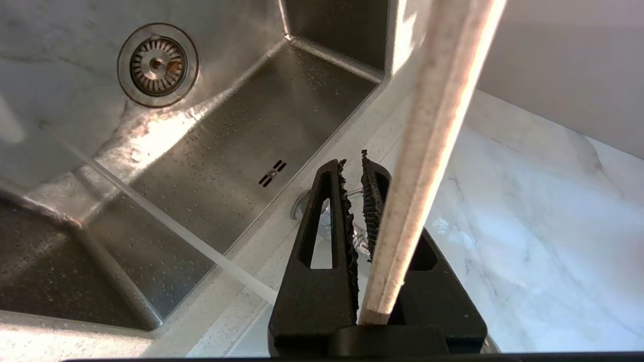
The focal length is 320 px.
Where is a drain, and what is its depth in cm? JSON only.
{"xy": [157, 57], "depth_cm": 43.5}
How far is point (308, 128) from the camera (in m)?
0.52
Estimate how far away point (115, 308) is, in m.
0.37
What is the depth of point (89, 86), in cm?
38.6
